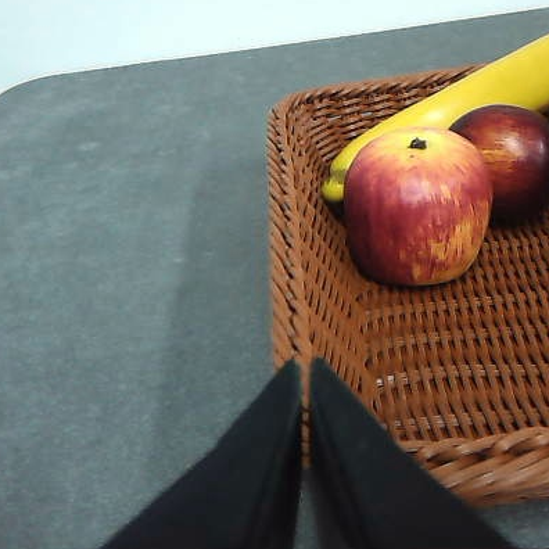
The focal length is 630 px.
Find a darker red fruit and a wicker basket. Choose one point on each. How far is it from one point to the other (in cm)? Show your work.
Darker red fruit: pixel (519, 157), depth: about 31.2 cm
Wicker basket: pixel (519, 351), depth: about 26.6 cm
Gap in the image plane: about 8.8 cm
Depth gap = 31.2 - 26.6 = 4.6 cm
Distance = sqrt(gap in the image plane^2 + depth gap^2) = sqrt(8.8^2 + 4.6^2) = 9.9 cm
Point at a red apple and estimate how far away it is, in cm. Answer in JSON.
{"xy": [417, 205], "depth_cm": 27.0}
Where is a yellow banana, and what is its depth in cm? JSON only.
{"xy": [519, 79], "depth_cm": 34.7}
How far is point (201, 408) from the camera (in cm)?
26.9
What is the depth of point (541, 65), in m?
0.342
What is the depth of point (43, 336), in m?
0.321
